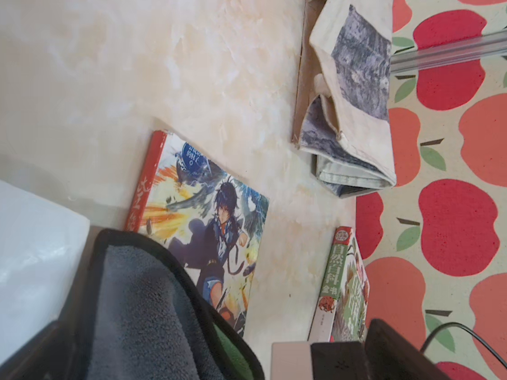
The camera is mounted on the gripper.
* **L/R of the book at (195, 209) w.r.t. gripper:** left
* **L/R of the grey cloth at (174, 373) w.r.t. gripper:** left
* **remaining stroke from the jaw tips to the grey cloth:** 3 cm
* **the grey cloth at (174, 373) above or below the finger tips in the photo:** below
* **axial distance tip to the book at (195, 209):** 14 cm
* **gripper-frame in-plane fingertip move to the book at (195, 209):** left 2 cm and down 5 cm
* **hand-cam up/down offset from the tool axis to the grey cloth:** down 8 cm
